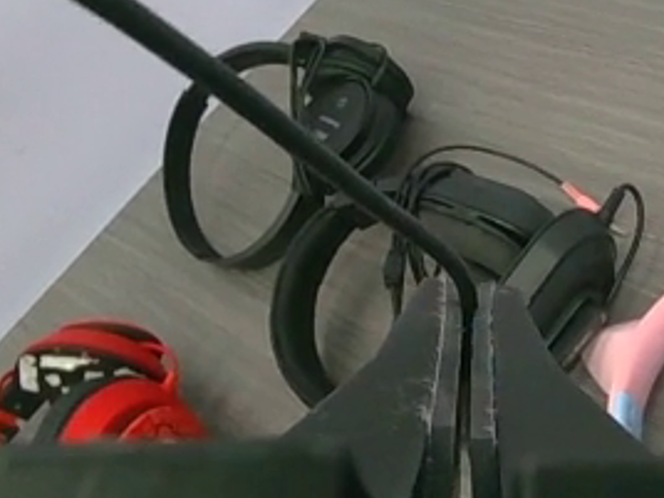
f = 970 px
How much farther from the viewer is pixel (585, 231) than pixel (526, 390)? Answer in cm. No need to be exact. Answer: That's about 35 cm.
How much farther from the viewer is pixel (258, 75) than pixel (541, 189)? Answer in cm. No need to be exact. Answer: That's about 20 cm.
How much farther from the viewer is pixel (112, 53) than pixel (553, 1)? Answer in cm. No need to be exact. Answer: That's about 10 cm.
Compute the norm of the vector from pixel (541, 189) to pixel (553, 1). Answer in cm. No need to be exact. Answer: ~17 cm
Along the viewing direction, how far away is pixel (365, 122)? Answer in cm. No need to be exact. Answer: About 58 cm.
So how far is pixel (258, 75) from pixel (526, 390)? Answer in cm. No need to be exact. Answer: Looks like 68 cm.
